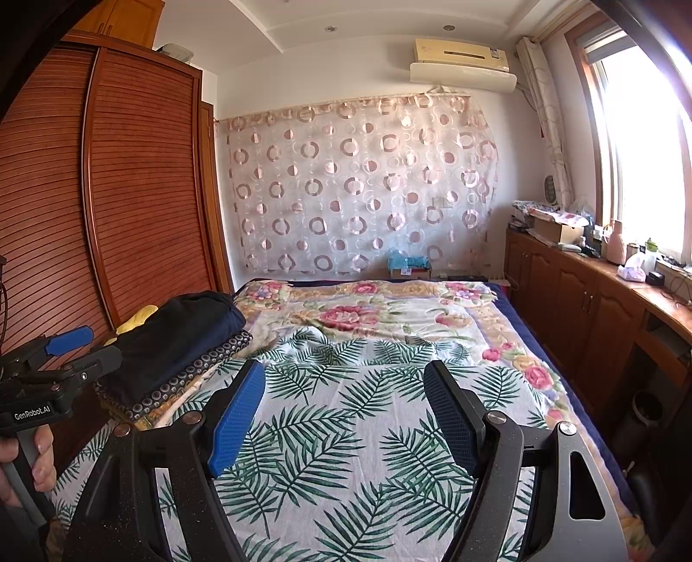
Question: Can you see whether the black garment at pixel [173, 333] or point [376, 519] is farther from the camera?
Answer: The black garment at pixel [173, 333].

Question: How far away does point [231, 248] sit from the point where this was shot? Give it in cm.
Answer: About 224.8 cm.

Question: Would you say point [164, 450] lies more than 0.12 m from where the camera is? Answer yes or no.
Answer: No.

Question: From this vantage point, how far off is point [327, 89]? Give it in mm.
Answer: About 1663 mm.

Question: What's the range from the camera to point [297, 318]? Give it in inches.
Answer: About 47.0 in.

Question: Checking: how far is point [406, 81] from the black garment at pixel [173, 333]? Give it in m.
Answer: About 2.236 m.

